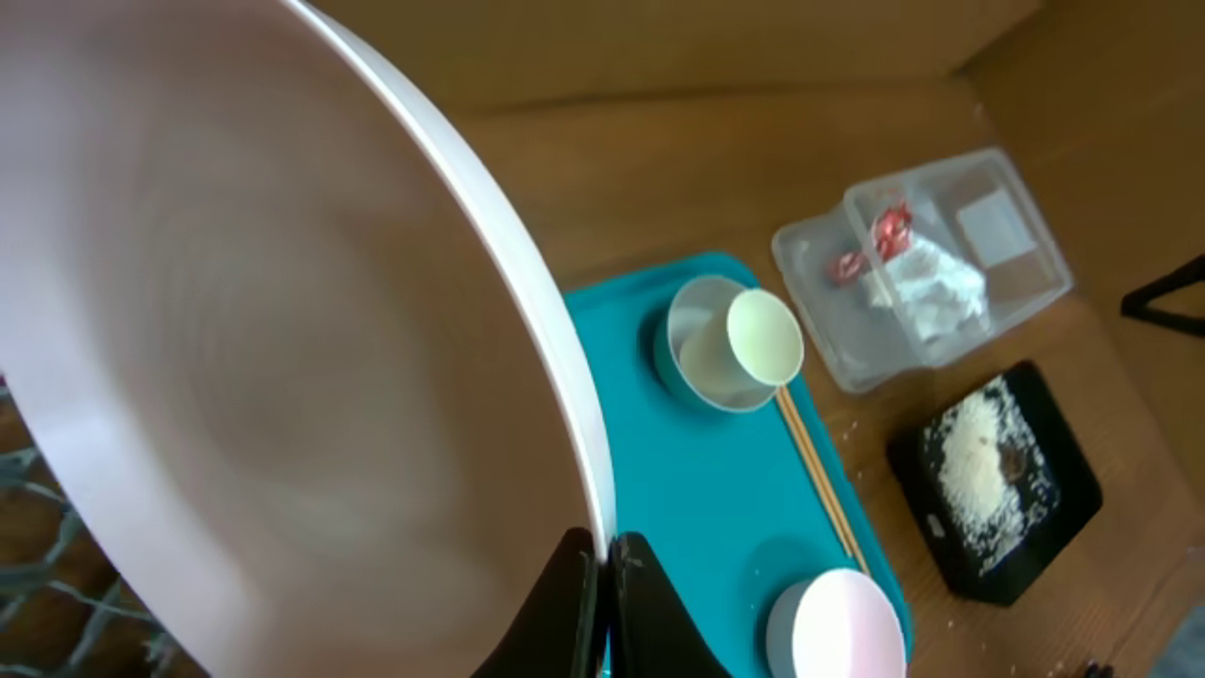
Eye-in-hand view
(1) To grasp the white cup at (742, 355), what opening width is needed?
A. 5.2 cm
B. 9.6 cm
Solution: B
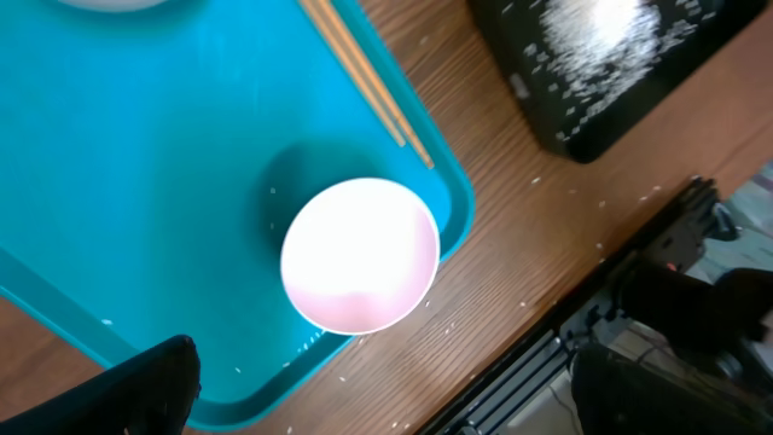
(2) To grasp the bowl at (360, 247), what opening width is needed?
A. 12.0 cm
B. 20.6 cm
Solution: A
